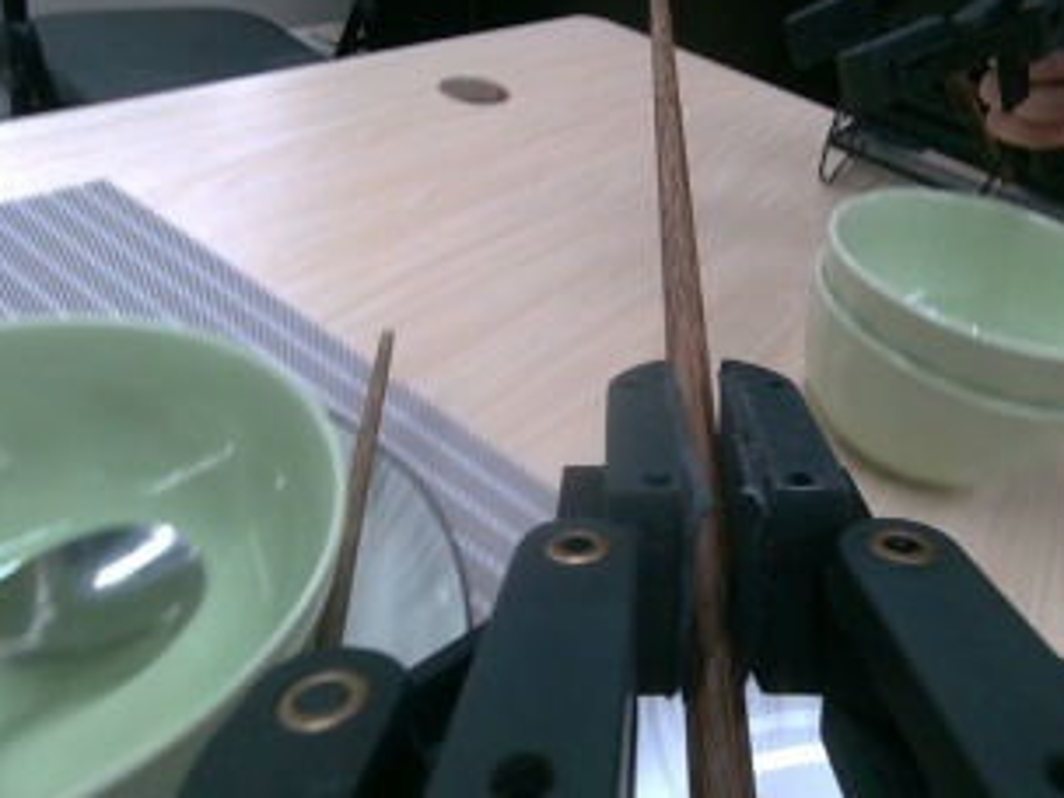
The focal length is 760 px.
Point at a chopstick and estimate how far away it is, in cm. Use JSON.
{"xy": [369, 421], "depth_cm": 22.6}
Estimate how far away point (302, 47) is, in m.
1.129
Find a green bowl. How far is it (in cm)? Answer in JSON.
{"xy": [68, 425], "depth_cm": 18.8}
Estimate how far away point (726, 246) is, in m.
0.429
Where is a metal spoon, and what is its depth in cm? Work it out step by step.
Pixel: (110, 589)
Opposite edges: (29, 562), (48, 655)
Span in the image = √((48 − 29)² + (655 − 562)²) = 95 px
Actual span ≈ 2.3 cm
Distance = focal length × actual span / span in the image = 760 × 2.3 / 95 = 18.4 cm
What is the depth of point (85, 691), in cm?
17.6
